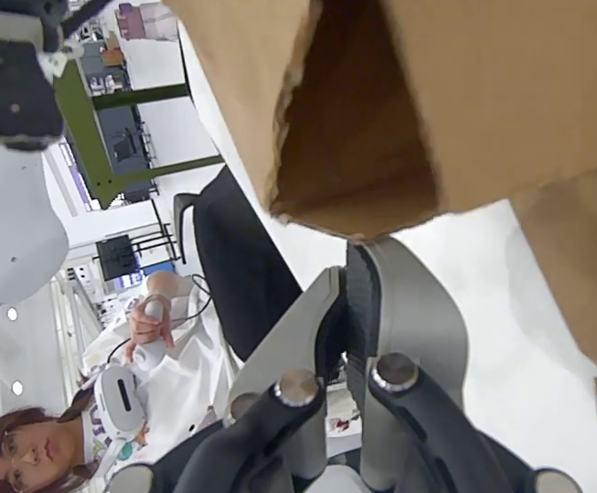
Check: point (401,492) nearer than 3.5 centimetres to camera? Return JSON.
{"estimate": false}
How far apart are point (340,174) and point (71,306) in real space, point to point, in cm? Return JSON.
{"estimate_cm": 621.8}
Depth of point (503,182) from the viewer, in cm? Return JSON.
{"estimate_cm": 6.1}
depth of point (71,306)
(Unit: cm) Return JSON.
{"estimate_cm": 564.0}
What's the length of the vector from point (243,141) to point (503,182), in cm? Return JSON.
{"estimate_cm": 6.6}
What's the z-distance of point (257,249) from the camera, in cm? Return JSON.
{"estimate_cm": 67.2}
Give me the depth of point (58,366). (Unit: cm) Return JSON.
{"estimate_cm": 547.8}
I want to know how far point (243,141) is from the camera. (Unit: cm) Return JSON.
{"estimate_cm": 10.9}
